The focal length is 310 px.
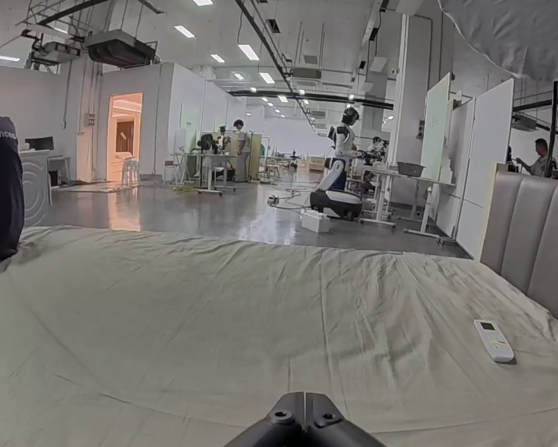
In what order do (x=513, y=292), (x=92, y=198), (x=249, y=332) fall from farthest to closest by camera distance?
(x=92, y=198)
(x=513, y=292)
(x=249, y=332)

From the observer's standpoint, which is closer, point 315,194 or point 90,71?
point 315,194

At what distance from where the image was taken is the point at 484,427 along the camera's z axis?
26.8cm

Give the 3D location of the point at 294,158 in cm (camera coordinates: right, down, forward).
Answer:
(32.8, -147.7, 680.3)

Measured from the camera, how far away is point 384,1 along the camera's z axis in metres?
5.161

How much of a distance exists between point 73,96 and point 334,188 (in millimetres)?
6669

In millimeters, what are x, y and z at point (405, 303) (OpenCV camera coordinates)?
(288, 177, 634)

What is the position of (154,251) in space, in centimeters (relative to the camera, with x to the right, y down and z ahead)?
(-38.0, 7.7, 88.2)

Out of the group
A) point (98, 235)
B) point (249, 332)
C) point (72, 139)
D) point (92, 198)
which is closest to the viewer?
point (249, 332)

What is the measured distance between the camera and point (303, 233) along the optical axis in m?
3.261

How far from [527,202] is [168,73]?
7.622 meters

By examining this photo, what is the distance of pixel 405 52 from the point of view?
5155mm

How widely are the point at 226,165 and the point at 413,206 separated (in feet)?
12.869

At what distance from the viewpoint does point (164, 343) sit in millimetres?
445

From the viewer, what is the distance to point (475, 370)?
38.8cm

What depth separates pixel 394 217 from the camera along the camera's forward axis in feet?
15.246

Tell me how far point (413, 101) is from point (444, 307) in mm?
5758

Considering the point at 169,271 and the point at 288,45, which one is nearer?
the point at 169,271

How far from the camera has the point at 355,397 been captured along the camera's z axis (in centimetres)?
34.9

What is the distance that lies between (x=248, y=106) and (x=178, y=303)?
719.5 cm

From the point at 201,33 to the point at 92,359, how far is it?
27.293ft

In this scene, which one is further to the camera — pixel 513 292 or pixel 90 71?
pixel 90 71

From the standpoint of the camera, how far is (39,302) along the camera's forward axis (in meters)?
0.516
